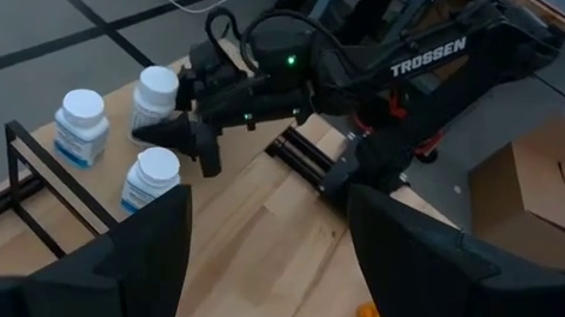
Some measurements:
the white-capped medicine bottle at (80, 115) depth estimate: 38 cm
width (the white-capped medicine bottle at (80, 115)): 5 cm
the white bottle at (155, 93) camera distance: 42 cm
